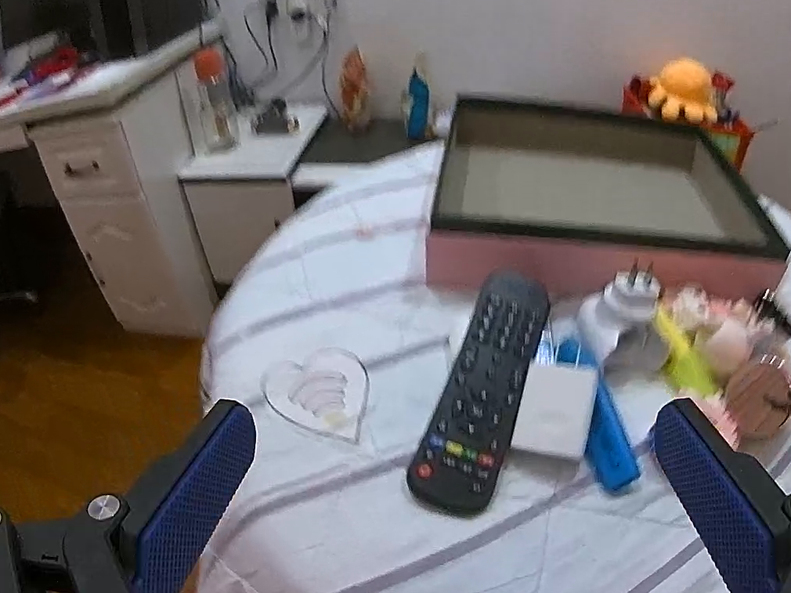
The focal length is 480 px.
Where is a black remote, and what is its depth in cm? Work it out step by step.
Position in the image: (482, 388)
Opposite edges: (446, 380), (519, 409)
Size in pixels = √((519 − 446)² + (409 − 380)²) = 79 px
Real size ≈ 4.2 cm
Distance from the camera = focal length × real size ÷ size in pixels = 480 × 4.2 ÷ 79 = 25.5 cm
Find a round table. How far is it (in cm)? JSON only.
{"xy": [541, 548], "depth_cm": 20.3}
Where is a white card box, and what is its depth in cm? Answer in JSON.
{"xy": [554, 411], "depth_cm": 24.1}
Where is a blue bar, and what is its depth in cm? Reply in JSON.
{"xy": [608, 431], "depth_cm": 24.3}
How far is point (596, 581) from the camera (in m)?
0.19
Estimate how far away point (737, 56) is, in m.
1.13
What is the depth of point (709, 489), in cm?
7.8
